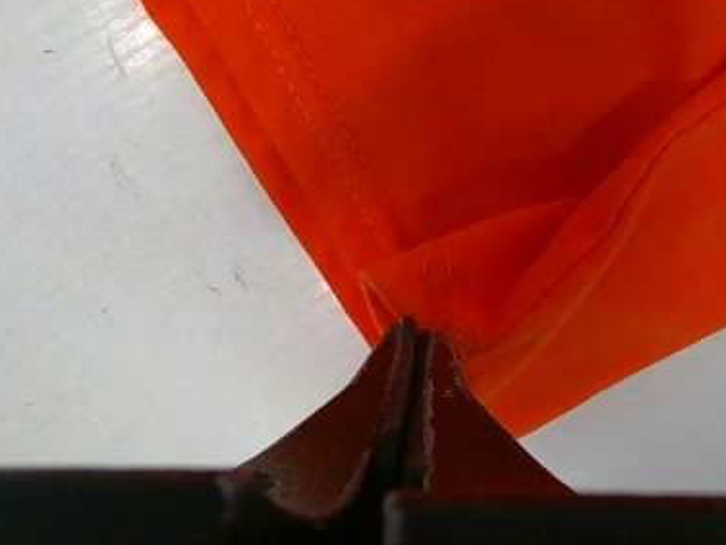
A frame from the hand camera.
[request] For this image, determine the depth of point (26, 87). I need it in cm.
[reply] about 18.8 centimetres
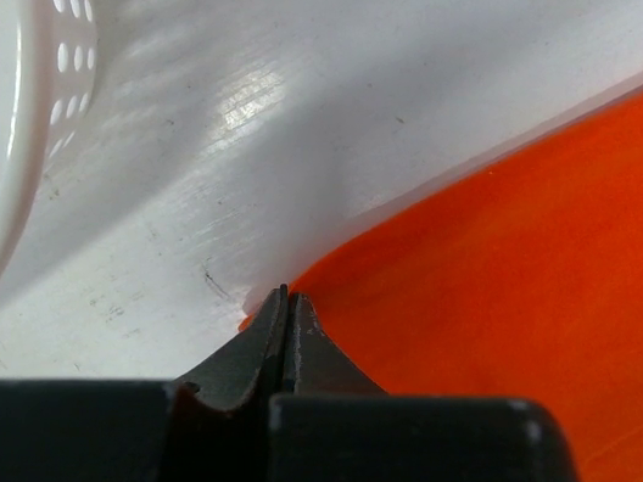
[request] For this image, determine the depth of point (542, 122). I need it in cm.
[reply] about 14.8 centimetres
